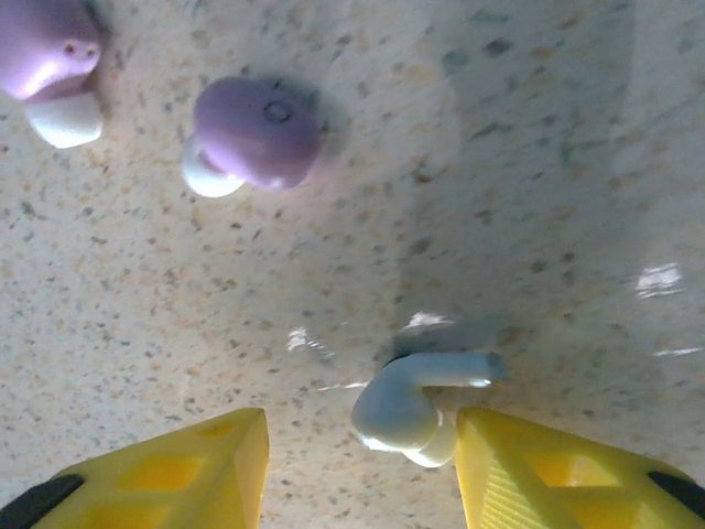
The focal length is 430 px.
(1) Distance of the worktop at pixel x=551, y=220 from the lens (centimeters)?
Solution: Approximately 7.1 cm
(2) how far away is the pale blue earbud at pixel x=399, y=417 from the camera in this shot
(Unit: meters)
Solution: Approximately 0.085 m
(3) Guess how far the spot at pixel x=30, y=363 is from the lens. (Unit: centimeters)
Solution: Approximately 13.8 cm
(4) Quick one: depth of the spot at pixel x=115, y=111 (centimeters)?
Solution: Approximately 8.7 cm
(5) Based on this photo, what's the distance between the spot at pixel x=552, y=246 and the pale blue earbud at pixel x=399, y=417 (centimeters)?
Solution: Approximately 4.3 cm
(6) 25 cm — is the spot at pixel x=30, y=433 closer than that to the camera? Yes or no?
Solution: Yes
